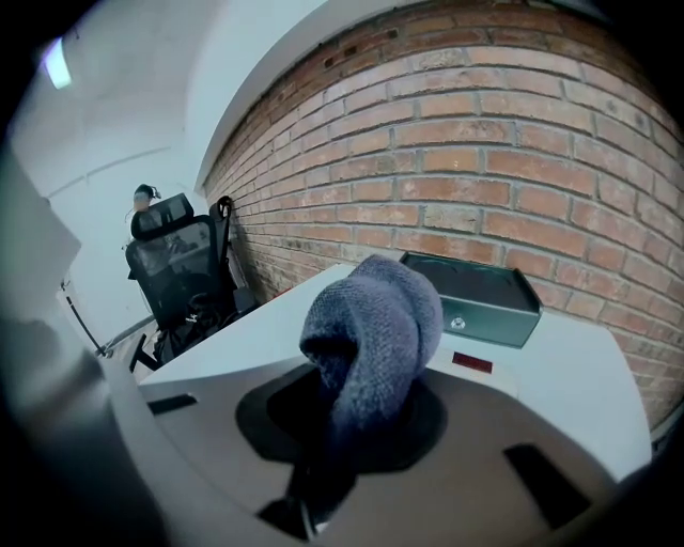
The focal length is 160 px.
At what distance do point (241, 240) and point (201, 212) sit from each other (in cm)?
144.9

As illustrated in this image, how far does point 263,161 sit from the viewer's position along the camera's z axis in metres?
0.60

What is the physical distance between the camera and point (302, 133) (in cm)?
41.9

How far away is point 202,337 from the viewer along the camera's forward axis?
2.071 feet

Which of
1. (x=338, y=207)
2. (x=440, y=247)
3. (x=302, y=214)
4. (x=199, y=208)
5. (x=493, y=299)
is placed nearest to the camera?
(x=493, y=299)

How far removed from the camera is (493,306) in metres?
0.17

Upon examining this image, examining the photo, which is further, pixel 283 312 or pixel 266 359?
pixel 283 312

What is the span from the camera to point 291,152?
1.581 ft

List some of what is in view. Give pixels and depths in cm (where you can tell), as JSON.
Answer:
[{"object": "dark metal box", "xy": [469, 295], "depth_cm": 20.5}, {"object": "small red label", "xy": [471, 361]}]

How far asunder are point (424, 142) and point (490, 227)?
8.34 inches

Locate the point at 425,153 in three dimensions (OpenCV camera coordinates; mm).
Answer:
(164, -241, 265)

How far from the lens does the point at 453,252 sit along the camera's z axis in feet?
1.03

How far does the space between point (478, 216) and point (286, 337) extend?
1.403 ft

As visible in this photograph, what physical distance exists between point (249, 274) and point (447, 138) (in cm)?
155.9

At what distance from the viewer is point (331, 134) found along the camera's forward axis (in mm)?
367

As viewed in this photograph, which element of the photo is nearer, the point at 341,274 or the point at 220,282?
the point at 341,274

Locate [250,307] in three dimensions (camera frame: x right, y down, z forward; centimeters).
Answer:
(-36.2, 13.5, 56.4)

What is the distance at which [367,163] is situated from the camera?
35.0cm
